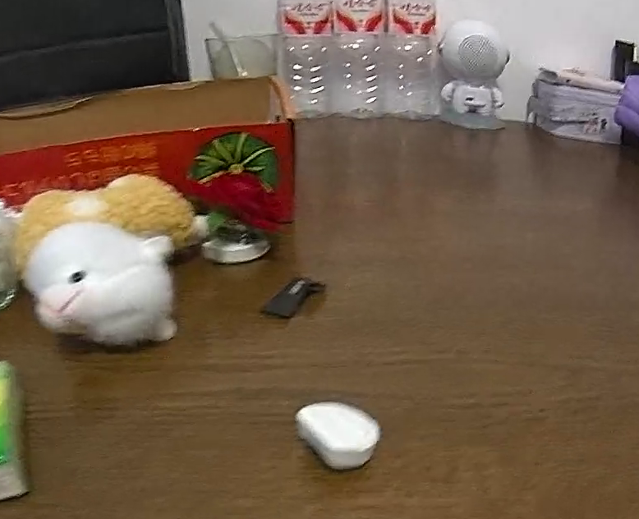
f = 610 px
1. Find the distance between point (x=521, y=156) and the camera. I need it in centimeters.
61.0
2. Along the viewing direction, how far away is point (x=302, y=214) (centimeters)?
43.0
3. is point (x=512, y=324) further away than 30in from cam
No
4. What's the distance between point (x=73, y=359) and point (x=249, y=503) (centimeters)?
12.6
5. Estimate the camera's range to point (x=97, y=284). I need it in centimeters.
25.2
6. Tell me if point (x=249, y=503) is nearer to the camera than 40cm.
Yes
